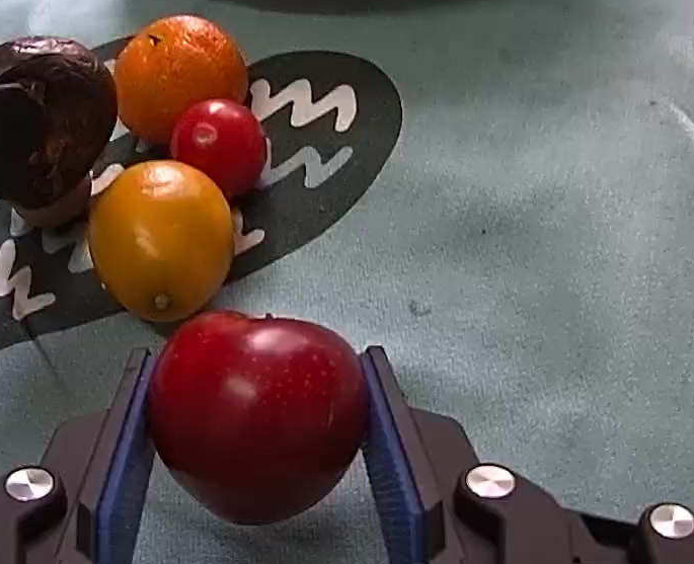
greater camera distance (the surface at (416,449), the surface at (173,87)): surface at (173,87)
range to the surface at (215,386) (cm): 10
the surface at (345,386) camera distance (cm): 10
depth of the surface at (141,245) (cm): 14
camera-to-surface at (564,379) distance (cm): 14
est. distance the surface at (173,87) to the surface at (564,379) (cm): 13
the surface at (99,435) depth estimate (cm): 9
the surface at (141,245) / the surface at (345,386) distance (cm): 6
